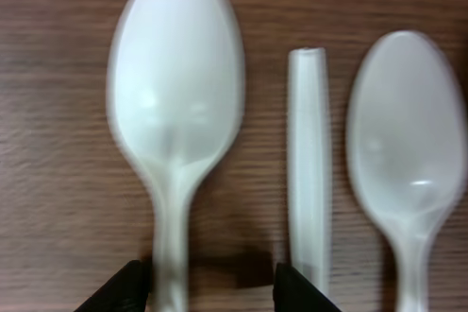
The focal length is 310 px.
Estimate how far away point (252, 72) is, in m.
0.091
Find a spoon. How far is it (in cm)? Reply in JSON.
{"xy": [408, 137], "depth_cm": 9.7}
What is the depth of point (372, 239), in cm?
10.2
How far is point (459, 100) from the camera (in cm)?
9.7
